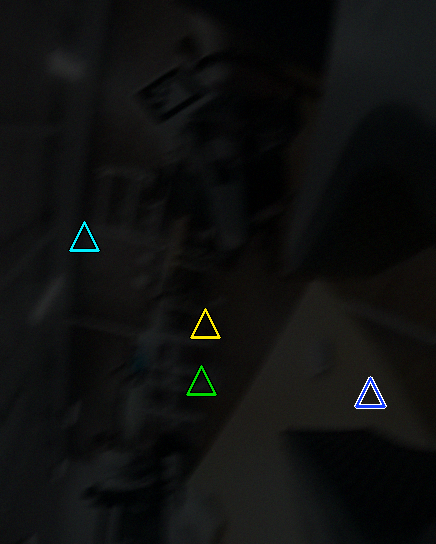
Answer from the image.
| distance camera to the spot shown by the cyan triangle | 16ft |
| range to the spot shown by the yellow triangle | 15ft |
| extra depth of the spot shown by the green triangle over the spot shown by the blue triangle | 11ft |
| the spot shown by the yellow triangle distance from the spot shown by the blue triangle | 13ft |
